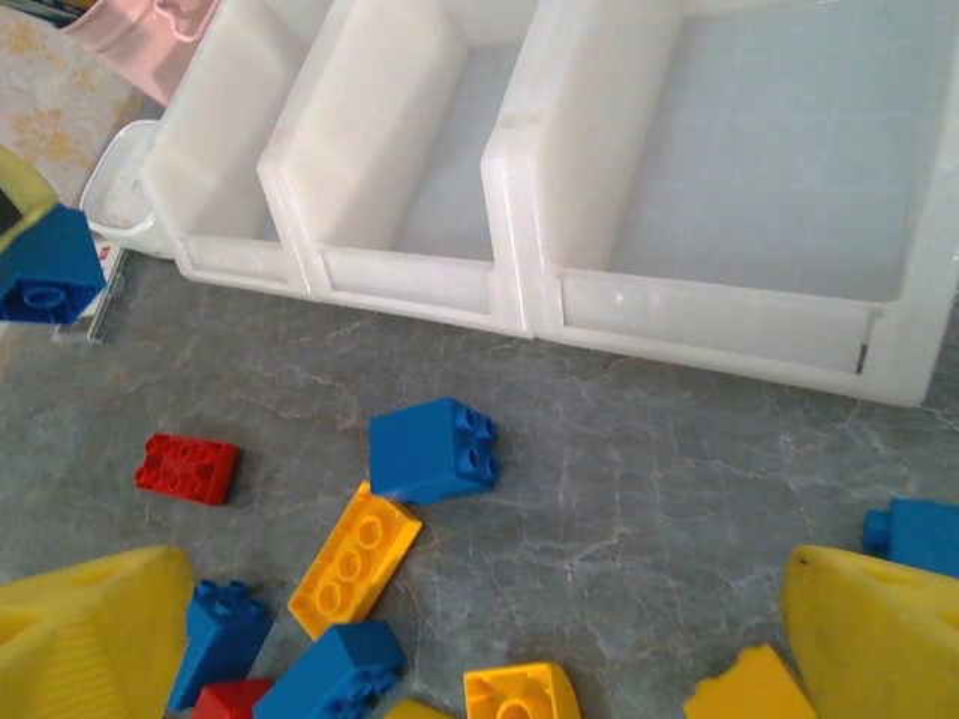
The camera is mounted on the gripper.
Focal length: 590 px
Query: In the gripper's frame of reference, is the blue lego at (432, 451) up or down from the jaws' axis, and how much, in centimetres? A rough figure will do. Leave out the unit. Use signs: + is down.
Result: 6
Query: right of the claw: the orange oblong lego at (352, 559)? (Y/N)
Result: N.
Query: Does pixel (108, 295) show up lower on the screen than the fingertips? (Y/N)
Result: N.
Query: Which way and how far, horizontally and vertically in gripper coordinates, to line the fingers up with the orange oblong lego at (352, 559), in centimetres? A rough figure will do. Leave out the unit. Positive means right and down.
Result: [-6, 12]
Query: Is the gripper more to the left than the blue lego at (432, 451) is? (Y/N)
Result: N.
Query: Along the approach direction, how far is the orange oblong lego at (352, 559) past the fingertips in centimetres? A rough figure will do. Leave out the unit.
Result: 12
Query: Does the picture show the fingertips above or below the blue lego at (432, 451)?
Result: Below.
